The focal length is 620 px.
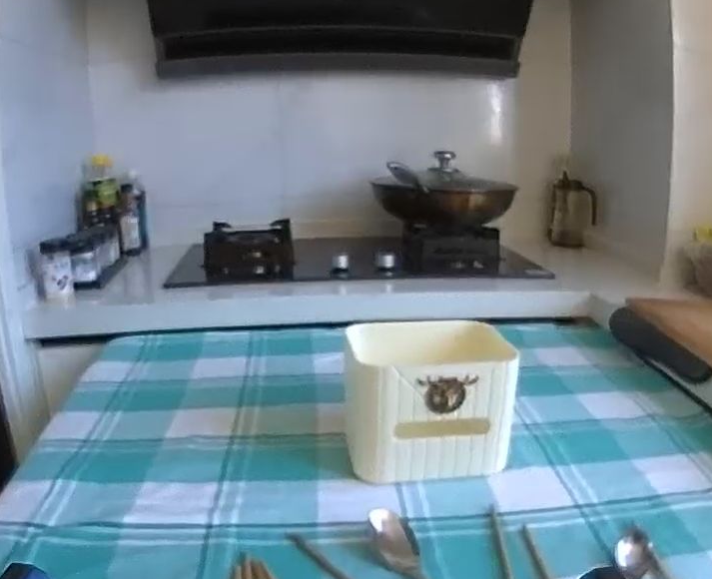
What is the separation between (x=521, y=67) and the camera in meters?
1.56

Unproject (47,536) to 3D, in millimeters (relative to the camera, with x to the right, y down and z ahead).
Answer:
(-281, 217, 477)

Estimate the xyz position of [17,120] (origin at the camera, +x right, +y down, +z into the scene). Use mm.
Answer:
(-604, -335, 983)

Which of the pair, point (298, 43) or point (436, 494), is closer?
point (436, 494)

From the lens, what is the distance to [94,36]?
1.40m

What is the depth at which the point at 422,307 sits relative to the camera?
106.3cm

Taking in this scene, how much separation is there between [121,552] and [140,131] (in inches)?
48.82

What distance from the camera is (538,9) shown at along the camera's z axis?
152.7 centimetres

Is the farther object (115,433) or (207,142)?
(207,142)

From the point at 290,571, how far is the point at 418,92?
1.34 metres

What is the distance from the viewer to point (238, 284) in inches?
43.96

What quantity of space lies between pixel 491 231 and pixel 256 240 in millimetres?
501

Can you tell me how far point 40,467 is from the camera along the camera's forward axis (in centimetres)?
59.0

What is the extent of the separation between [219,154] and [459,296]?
0.78 metres

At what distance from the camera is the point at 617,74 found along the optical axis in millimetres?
1337

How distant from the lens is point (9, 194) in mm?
949

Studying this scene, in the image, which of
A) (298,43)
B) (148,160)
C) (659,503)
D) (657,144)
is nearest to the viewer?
(659,503)
